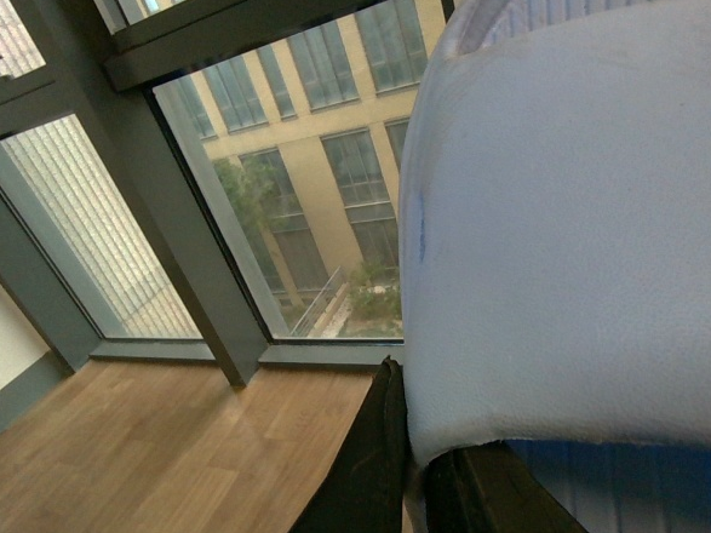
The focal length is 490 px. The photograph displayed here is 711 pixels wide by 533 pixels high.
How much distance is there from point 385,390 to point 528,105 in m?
0.059

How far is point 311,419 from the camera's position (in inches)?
43.25

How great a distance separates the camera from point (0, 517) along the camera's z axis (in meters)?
1.144

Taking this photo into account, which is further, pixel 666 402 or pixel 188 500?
pixel 188 500

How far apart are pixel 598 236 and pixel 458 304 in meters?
0.023

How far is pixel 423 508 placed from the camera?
7.9cm

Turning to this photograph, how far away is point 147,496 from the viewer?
1047 millimetres

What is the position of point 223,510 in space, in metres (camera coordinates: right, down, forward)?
(-0.262, 0.484, 0.952)

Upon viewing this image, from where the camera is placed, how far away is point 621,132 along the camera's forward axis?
77mm

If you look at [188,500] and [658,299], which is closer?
[658,299]

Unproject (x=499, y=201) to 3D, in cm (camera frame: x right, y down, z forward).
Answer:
(2.4, -1.1, 8.1)

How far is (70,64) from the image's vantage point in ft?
2.804

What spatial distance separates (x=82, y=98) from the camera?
885 millimetres

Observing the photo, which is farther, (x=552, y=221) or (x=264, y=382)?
(x=264, y=382)

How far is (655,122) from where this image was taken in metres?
0.077

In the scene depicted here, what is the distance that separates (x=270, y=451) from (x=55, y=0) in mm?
939

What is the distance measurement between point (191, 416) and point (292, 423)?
1.031 feet

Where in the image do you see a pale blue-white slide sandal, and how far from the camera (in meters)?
(584, 229), 0.071 meters
